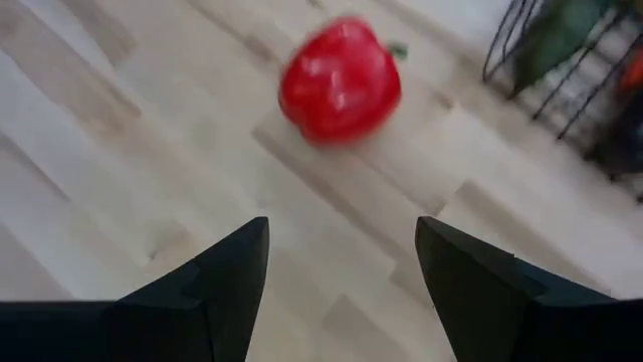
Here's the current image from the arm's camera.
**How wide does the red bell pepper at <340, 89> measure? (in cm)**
7.1 centimeters.

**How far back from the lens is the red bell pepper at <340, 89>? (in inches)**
7.9 inches.

